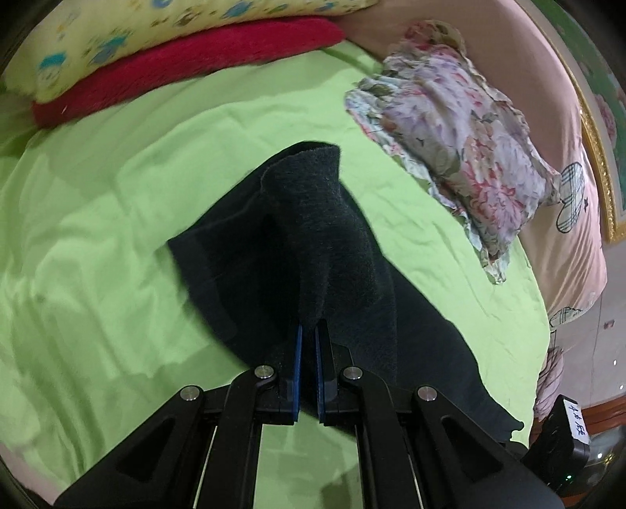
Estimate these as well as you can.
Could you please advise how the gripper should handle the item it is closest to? Pinch the fabric gently and lift it slowly so it doesn't snag or drag the sheet.
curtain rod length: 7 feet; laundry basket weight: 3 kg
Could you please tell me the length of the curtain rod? 7 feet
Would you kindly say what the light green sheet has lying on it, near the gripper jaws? A dark piece of cloth
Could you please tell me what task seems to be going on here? Folding or picking up fabric
Range to the spot at x=462, y=156 in cm? The depth of the spot at x=462, y=156 is 28.7 cm.
